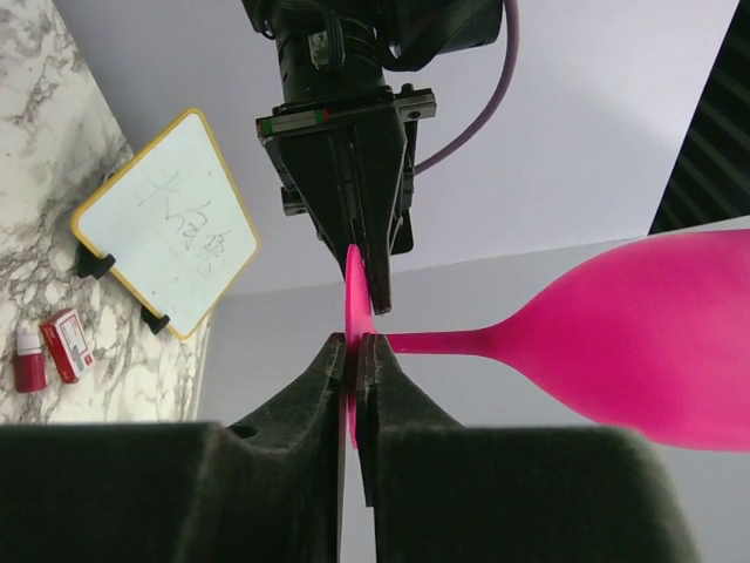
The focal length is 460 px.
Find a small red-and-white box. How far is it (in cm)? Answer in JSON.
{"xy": [61, 331], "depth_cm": 45.7}
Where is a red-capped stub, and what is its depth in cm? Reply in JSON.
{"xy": [29, 358], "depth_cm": 41.2}
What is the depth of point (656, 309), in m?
0.155
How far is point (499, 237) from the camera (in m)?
0.946
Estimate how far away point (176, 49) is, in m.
0.623
